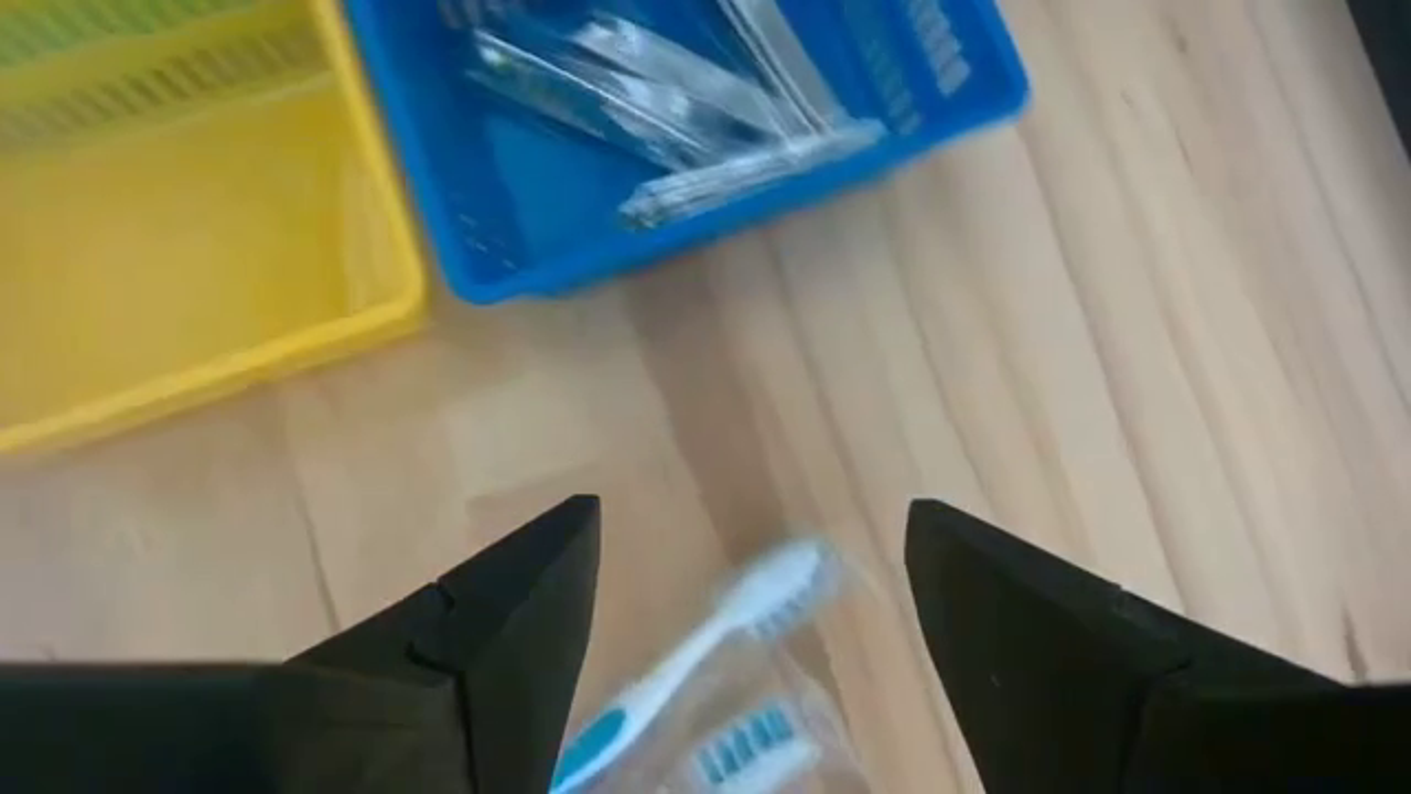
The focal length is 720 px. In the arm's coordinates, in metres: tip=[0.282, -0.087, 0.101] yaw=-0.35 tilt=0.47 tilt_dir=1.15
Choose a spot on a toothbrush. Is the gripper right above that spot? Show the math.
Toothbrush: at (781, 587)
Going straight down, the gripper lands at: (720, 505)
Offset right in the image ≈ 0.017 m
Offset up in the image ≈ -0.024 m
Image right, in the arm's axes = (cos(yaw), sin(yaw)) = (cos(-0.35), sin(-0.35)) = (0.939, -0.343)
Image up, in the arm's axes = (-sin(yaw), cos(yaw)) = (0.343, 0.939)
Move = offset right × image right + offset up × image up = 0.017 × (0.939, -0.343) + (-0.024) × (0.343, 0.939) = (0.008, -0.028) m
Goal = tip + move = (0.282, -0.087) + (0.008, -0.028) = (0.290, -0.115) m
Length of the move = √(0.008² + (-0.028)²) = 0.029 m
Lined up (within 0.02 m)? 0.029 ≥ 0.02, so no
